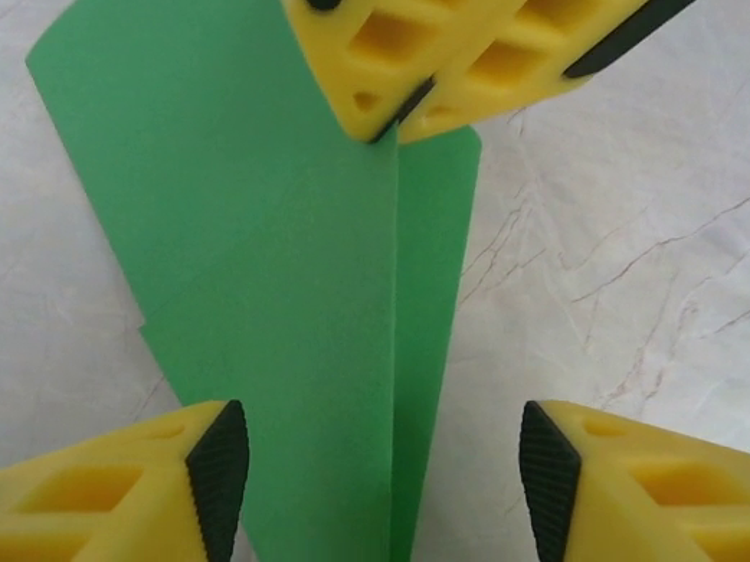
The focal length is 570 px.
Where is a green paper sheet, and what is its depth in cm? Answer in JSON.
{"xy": [246, 216], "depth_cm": 14.0}
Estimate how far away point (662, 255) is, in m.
0.141
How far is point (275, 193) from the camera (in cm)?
13.8
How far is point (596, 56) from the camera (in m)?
0.085
